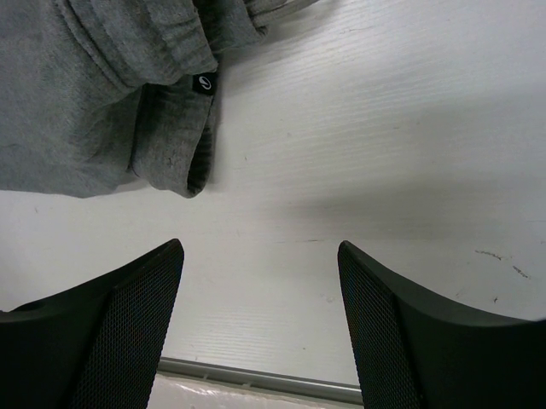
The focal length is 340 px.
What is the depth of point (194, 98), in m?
0.212
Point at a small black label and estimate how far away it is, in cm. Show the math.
Pixel: (203, 81)
Edge pixels: (193, 83), (216, 83)
Size in the image = 216 − 193 = 23 px
Actual size ≈ 1.5 cm
Depth = focal length × actual size ÷ size in the image = 340 × 1.5 ÷ 23 = 22.2 cm
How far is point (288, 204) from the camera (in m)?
0.242
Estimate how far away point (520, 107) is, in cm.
16.9
